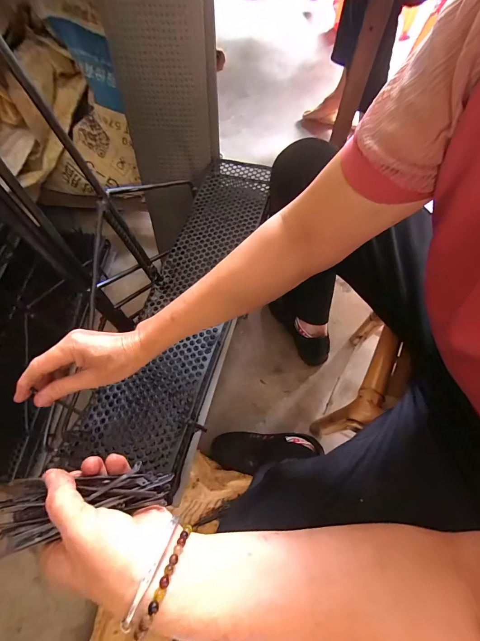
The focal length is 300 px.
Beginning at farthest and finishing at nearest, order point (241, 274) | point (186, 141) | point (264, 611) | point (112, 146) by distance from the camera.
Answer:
point (112, 146)
point (186, 141)
point (241, 274)
point (264, 611)

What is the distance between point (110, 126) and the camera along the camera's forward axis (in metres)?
0.668

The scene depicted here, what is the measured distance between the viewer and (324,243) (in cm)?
30.5

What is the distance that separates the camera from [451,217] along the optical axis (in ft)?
0.755

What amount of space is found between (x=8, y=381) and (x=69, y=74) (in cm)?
78.8

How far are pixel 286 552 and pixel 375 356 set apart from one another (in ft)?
1.289

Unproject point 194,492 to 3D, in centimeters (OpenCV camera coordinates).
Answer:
(-9.4, 35.3, 60.7)

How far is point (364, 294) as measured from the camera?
20.24 inches

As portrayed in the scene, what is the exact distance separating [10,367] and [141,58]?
68.9 centimetres

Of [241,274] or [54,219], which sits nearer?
[241,274]

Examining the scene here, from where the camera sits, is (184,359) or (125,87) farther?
(125,87)

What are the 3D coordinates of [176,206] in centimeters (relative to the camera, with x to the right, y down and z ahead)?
(-14.5, -25.8, 67.1)

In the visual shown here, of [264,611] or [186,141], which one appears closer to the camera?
[264,611]

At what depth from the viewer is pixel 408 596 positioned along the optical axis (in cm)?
18.8

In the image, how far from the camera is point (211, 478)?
624 millimetres

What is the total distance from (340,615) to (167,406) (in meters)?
0.280

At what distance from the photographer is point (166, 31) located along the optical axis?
0.461 metres

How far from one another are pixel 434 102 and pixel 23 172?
942 mm

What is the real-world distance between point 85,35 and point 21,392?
703 mm

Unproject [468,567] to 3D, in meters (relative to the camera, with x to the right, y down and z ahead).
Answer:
(0.148, 0.161, 0.193)

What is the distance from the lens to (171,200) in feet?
2.175

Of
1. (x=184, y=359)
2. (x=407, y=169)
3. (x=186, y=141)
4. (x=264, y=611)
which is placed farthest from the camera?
(x=186, y=141)

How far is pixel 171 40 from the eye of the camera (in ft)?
1.535
